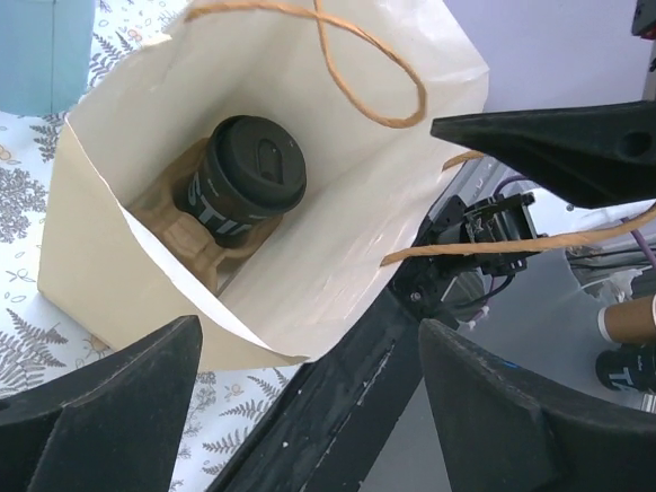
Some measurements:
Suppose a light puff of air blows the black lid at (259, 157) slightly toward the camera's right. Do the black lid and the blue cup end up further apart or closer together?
further apart
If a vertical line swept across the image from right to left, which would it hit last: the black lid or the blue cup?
the blue cup
